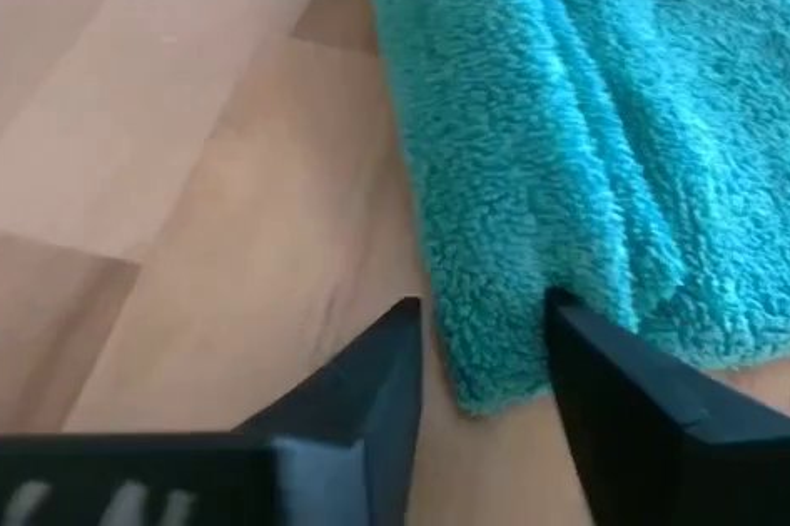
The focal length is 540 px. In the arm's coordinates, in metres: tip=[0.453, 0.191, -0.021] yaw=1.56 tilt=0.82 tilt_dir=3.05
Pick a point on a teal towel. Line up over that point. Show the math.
Teal towel: at (685, 136)
Spot straight below the gripper: (483, 319)
Offset right in the image ≈ 0.047 m
Offset up in the image ≈ 0.042 m
Image right, in the arm's axes = (cos(yaw), sin(yaw)) = (cos(1.56), sin(1.56)) = (0.011, 1.000)
Image up, in the arm's axes = (-sin(yaw), cos(yaw)) = (-1.000, 0.011)
Move = offset right × image right + offset up × image up = 0.047 × (0.011, 1.000) + 0.042 × (-1.000, 0.011) = (-0.041, 0.047) m
Target = tip + move = (0.453, 0.191) + (-0.041, 0.047) = (0.412, 0.238) m
Distance to move = √((-0.041)² + 0.047²) = 0.062 m
Lined up before the move (within 0.02 m)? 0.062 ≥ 0.02, so no
